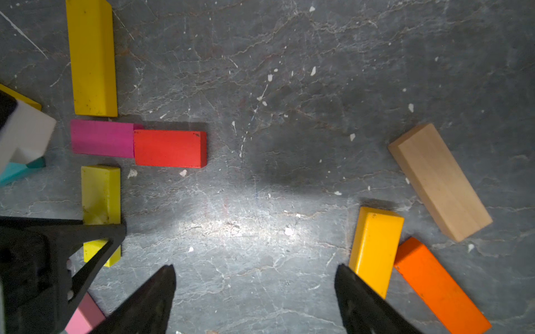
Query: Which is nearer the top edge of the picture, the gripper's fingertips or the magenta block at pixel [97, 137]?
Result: The magenta block at pixel [97, 137]
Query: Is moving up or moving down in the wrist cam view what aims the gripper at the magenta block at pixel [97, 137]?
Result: Up
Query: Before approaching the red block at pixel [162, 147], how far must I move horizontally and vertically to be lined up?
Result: Left 85 mm, up 30 mm
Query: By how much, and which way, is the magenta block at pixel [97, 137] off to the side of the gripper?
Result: Left 144 mm
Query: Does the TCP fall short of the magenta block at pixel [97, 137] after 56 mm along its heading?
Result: Yes
